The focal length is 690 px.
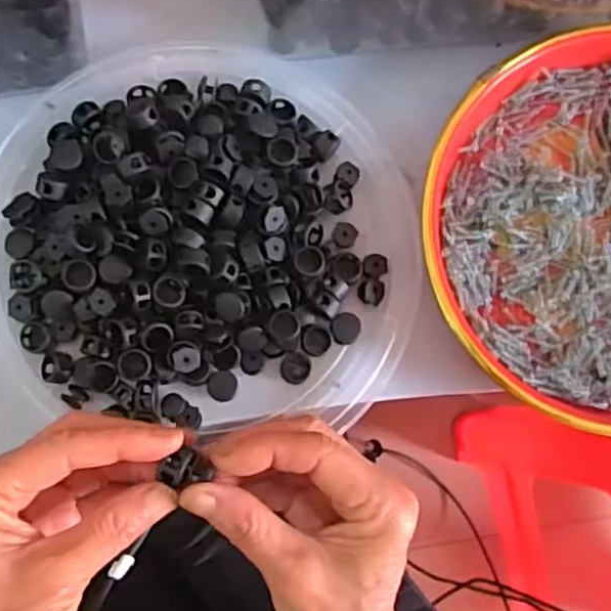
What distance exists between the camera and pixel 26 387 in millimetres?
353

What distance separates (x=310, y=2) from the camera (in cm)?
37.4

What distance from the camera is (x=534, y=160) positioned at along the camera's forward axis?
1.325ft

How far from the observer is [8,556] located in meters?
0.238

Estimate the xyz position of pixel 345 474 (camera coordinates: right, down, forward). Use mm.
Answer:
(15, 67, 263)

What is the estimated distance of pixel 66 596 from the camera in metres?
0.241

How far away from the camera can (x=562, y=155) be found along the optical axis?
0.408m

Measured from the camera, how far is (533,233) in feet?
1.301

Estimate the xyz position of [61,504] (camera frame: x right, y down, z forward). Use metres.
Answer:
(-0.102, 0.085, 0.277)

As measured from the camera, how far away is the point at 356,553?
0.260m

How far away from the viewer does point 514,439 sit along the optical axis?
88.8 centimetres

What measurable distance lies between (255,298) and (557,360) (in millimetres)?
169

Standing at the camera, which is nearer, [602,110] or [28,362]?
[28,362]

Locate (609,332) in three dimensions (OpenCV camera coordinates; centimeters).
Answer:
(16.7, 1.8, 38.7)

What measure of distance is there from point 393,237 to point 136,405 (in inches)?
6.62

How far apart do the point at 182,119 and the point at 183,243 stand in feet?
0.233

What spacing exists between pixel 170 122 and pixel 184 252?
0.256 ft

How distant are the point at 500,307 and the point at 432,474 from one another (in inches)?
28.62

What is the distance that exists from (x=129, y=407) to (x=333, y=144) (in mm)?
181
